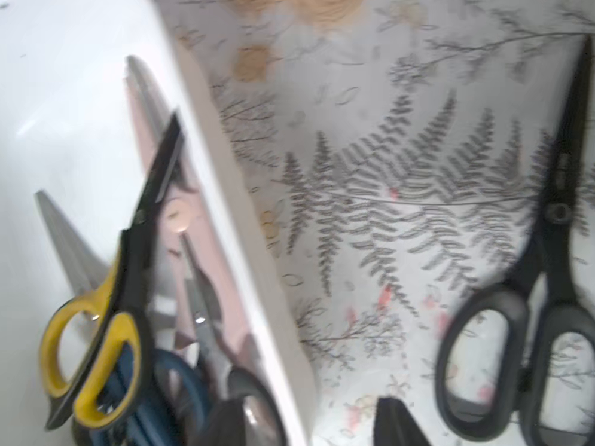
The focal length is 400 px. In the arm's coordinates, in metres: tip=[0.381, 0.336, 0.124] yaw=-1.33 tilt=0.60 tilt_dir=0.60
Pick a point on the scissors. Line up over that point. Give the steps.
Scissors: at (478, 422)
Spot straight below the gripper: (360, 323)
Error right in the picture ≈ 0.054 m
Error up in the picture ≈ -0.037 m
Picture right, in the arm's axes = (cos(yaw), sin(yaw)) = (cos(-1.33), sin(-1.33)) = (0.238, -0.971)
Picture up, in the arm's axes = (-sin(yaw), cos(yaw)) = (0.971, 0.238)
Move = error right · picture right + error up · picture up = 0.054 · (0.238, -0.971) + (-0.037) · (0.971, 0.238) = (-0.023, -0.061) m
Goal = tip + move = (0.381, 0.336) + (-0.023, -0.061) = (0.358, 0.275) m
Length of the move = √((-0.023)² + (-0.061)²) = 0.065 m
Lined up to begin with (within 0.02 m)? 0.065 ≥ 0.02, so no
